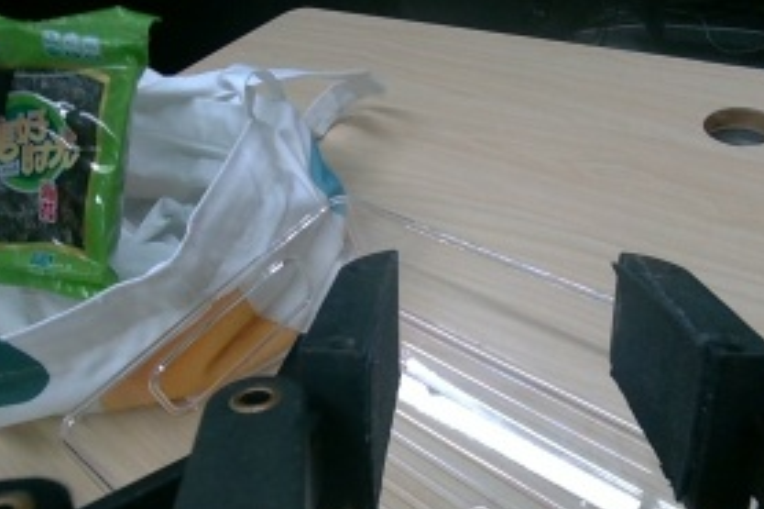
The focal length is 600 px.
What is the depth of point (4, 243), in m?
0.305
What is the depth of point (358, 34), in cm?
63.5
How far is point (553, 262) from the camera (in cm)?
34.9
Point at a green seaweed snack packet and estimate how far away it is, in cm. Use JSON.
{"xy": [20, 169], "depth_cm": 29.8}
